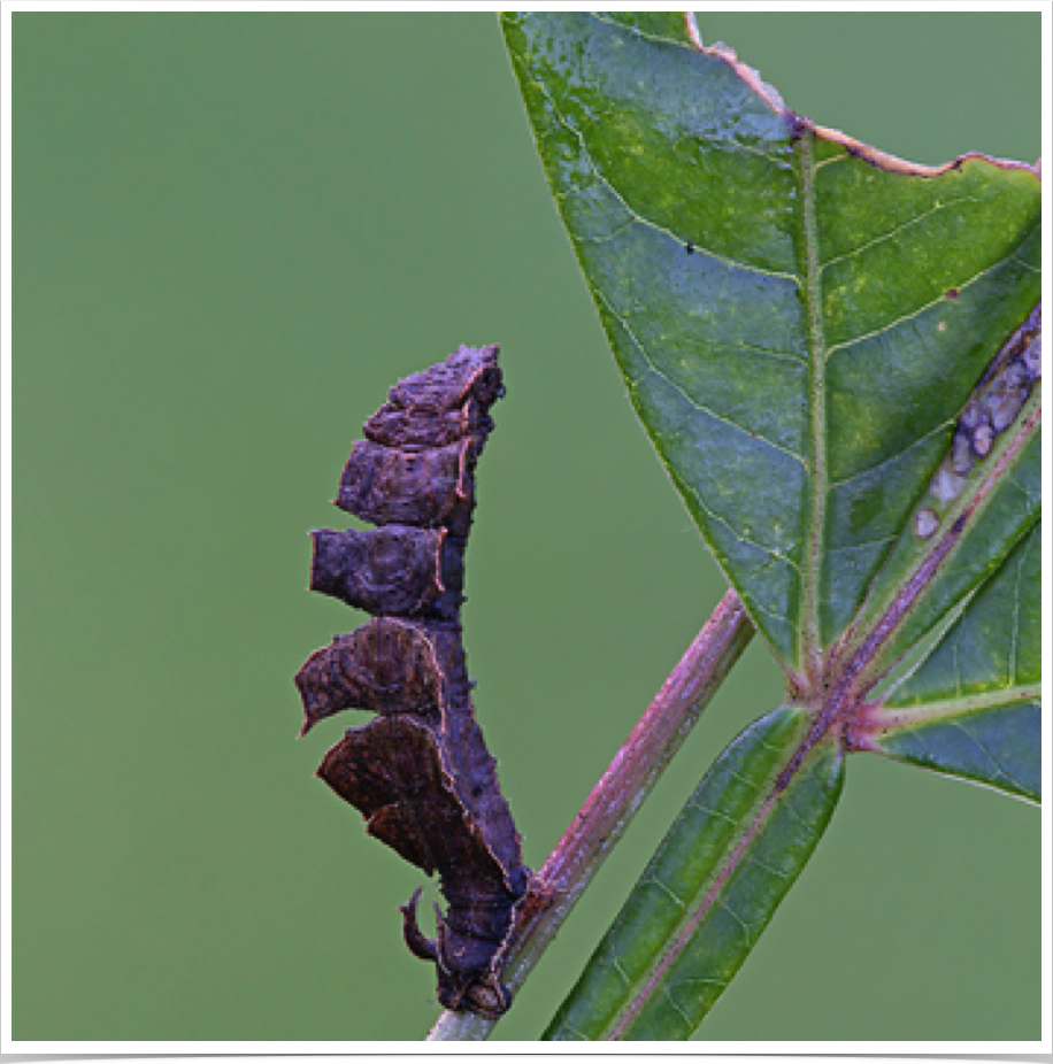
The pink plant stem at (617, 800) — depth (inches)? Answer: Approximately 2.8in.
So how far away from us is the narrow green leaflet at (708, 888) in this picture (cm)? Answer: Roughly 6.6cm.
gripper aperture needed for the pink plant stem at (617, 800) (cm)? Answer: Best guess: 0.2cm.
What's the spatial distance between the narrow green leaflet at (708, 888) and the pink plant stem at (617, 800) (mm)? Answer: About 7mm apart.
